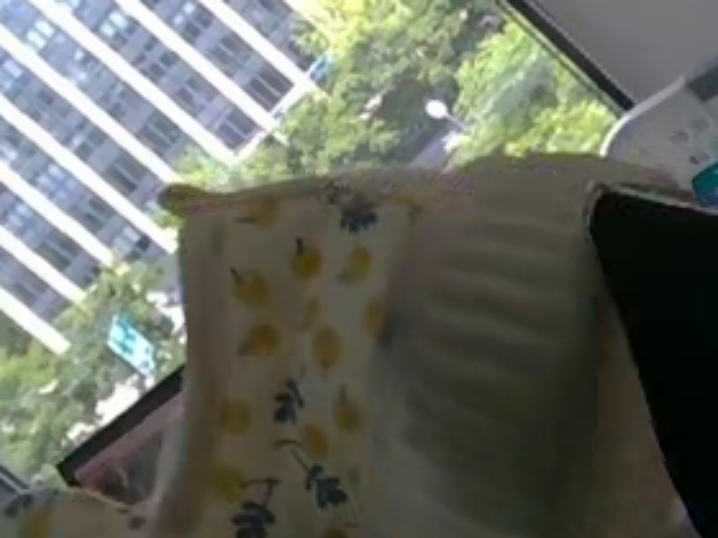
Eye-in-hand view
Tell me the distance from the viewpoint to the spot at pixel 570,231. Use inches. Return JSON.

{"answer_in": 4.3}

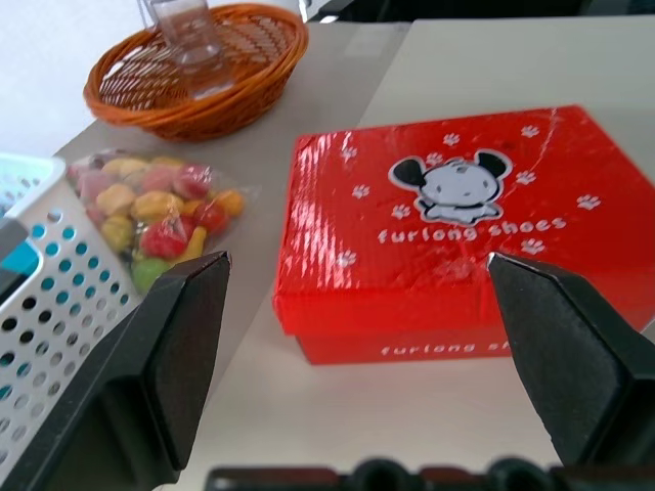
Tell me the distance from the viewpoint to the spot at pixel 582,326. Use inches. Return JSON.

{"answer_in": 2.6}

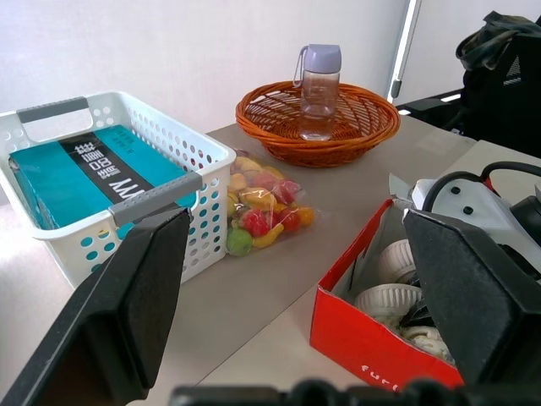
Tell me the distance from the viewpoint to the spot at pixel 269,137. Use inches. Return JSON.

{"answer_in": 19.2}

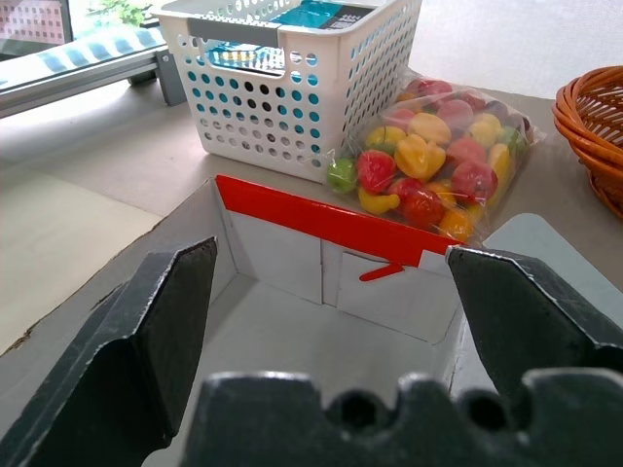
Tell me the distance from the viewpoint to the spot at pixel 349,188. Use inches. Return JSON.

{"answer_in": 12.4}

